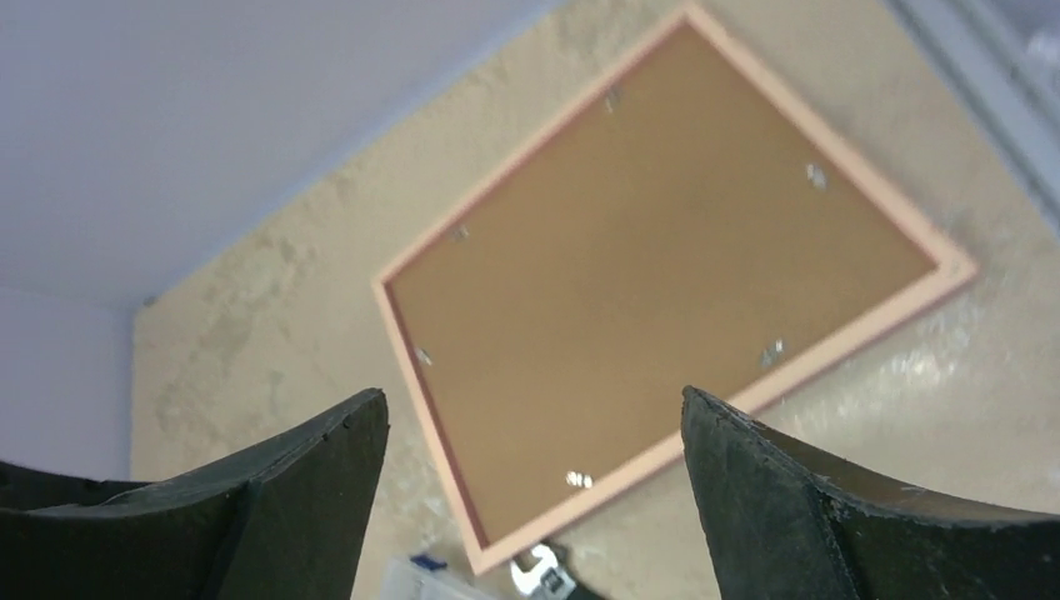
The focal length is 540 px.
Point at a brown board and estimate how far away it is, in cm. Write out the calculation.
Position in the image: (664, 256)
Opposite edges: (415, 389), (825, 149)
Apparent size = √((825 − 415)² + (389 − 149)²) = 475 px
Actual size ≈ 43.0 cm
Distance from the camera = focal length × actual size / apparent size = 540 × 43.0 / 475 = 48.9 cm
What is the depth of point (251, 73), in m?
0.584
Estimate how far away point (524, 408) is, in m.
0.498
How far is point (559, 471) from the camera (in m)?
0.468
